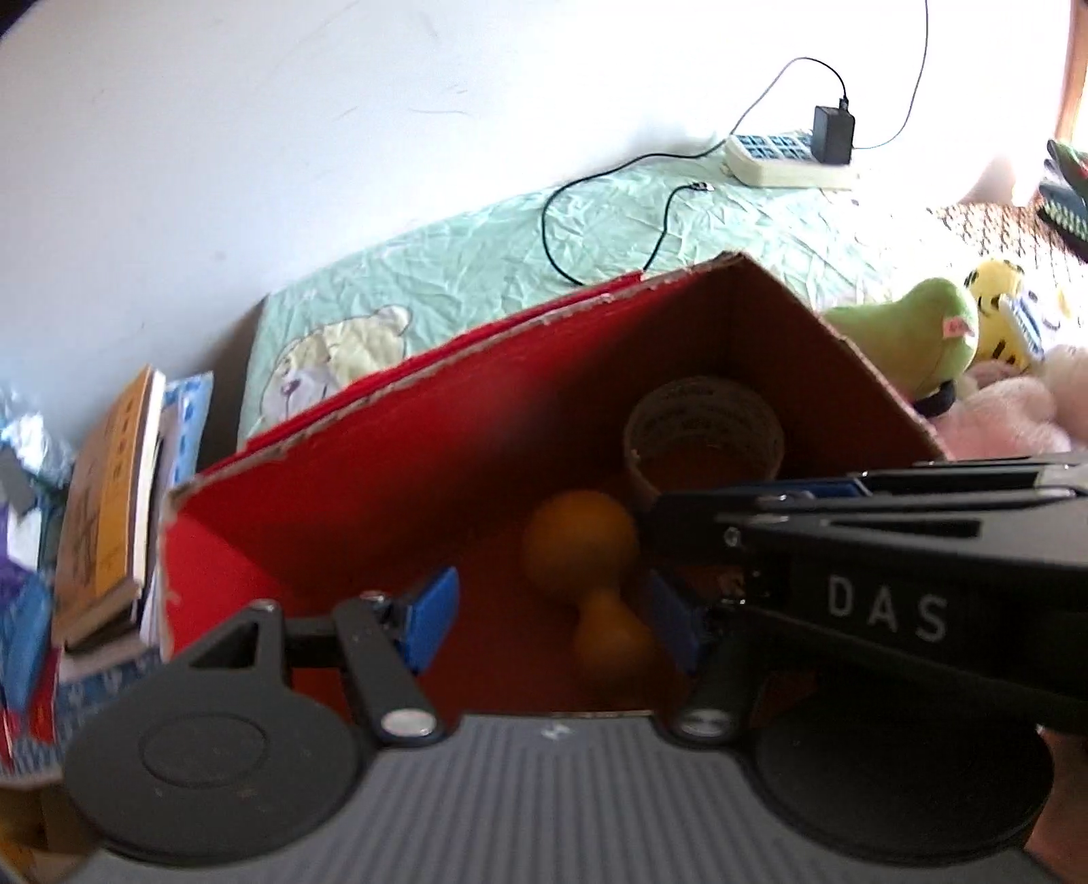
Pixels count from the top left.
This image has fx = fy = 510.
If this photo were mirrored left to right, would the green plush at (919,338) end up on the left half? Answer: Yes
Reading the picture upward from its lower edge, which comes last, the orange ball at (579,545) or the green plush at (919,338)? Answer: The green plush
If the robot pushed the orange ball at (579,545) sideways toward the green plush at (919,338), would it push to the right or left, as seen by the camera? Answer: Right
